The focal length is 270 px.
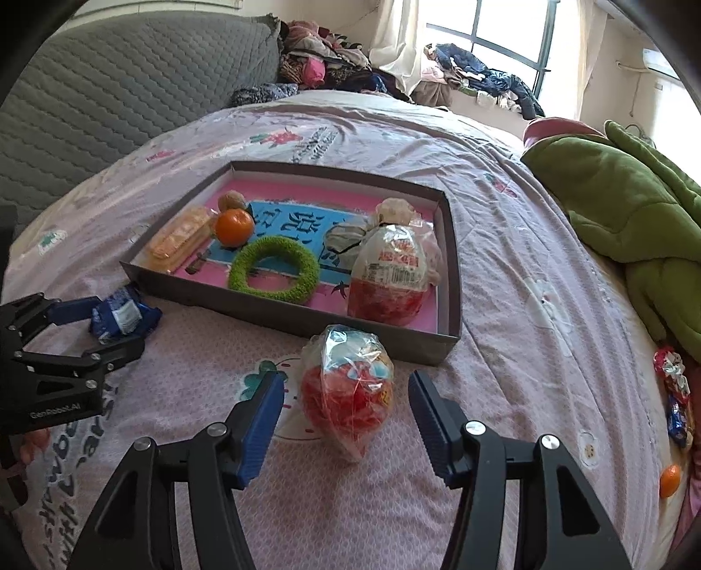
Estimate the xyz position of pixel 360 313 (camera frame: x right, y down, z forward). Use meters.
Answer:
(0.008, 0.005, 0.176)

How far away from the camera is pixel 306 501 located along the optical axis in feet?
0.37

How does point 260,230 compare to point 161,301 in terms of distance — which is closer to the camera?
point 161,301

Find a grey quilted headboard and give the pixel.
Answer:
[110,101]

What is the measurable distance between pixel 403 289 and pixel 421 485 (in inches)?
4.70

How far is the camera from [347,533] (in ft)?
0.34

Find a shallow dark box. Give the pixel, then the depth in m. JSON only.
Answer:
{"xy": [272, 317], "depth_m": 0.181}

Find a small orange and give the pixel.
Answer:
(669, 480)

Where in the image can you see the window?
(512, 28)

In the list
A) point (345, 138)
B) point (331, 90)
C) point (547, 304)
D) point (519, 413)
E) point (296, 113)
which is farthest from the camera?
point (331, 90)

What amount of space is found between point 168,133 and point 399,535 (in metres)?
0.95

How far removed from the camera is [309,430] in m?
0.14

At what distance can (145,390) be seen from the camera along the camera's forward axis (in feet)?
0.47

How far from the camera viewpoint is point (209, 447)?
0.06 metres

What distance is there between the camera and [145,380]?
0.15m

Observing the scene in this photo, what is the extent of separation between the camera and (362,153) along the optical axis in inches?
16.80

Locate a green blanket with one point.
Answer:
(631, 211)

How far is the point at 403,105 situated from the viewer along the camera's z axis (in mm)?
1051

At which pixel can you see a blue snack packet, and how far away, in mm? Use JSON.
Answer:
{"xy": [123, 314], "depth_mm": 159}

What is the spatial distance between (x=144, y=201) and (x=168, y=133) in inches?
18.94

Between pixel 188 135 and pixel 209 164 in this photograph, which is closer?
pixel 209 164

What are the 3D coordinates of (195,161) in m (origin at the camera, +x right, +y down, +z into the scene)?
(-0.279, -0.266, 0.382)

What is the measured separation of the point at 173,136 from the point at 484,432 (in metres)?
0.83
